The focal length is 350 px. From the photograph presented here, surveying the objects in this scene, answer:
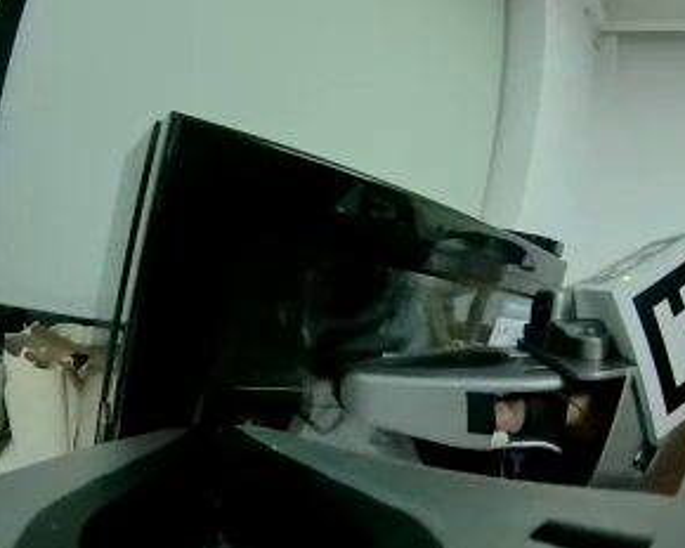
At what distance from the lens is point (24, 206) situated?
21.31 inches

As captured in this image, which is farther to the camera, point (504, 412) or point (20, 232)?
point (20, 232)

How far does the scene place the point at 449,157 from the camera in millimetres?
1355

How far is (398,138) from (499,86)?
2.439ft

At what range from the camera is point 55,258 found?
24.15 inches

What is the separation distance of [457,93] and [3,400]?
5.501ft

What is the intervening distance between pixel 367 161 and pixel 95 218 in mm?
791

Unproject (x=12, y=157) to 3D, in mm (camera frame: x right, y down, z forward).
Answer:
(-655, -246, 498)

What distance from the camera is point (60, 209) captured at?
0.593 meters

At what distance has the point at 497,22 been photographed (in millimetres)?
1430

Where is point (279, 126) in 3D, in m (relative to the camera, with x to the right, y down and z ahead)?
(-0.146, -0.383, 0.874)

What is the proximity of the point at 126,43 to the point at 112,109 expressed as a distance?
15.6 cm

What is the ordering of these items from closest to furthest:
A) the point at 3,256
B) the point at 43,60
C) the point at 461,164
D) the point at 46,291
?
the point at 43,60 → the point at 3,256 → the point at 46,291 → the point at 461,164

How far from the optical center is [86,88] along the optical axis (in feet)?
1.834

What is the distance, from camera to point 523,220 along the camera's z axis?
1527 millimetres

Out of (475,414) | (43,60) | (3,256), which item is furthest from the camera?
(3,256)

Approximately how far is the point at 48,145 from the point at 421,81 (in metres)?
1.148

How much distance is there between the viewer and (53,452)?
1.675 feet

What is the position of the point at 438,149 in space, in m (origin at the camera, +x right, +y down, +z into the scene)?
(0.359, -0.439, 1.301)

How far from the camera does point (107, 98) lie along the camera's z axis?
59.4cm

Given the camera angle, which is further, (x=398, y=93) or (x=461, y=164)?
(x=461, y=164)

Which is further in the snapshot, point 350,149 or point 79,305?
point 350,149

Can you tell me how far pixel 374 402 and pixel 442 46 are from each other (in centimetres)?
139.6
